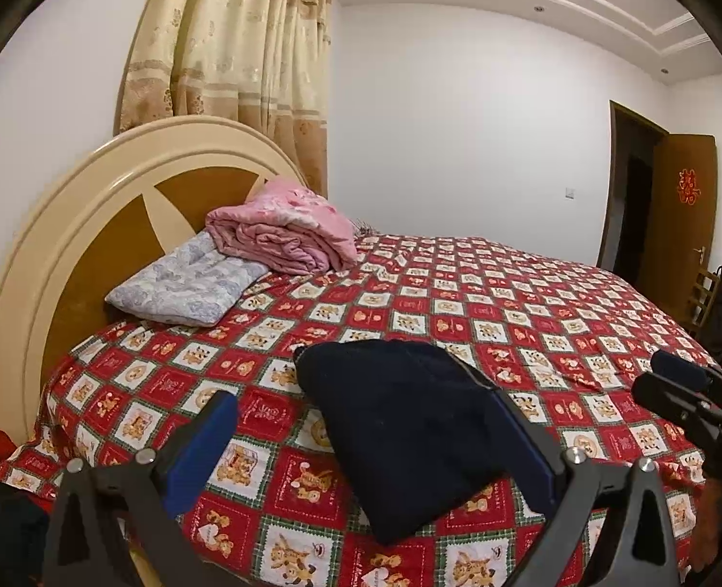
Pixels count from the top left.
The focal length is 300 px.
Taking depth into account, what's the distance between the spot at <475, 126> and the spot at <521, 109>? 0.5 meters
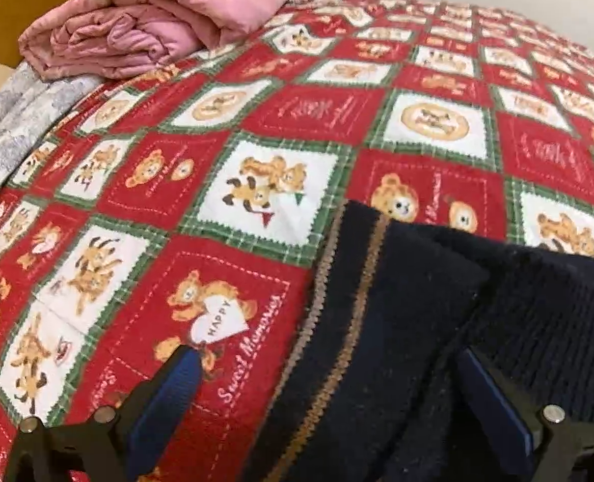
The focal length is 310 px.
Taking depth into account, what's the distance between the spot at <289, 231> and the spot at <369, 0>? 0.8 meters
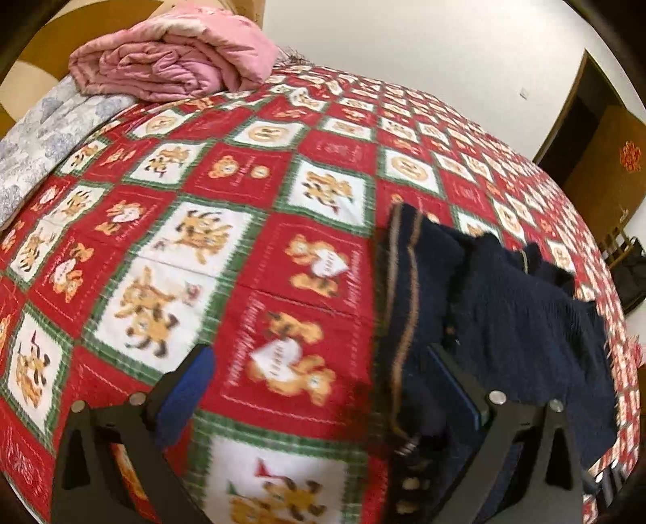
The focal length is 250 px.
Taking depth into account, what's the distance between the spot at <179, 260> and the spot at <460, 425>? 0.2 meters
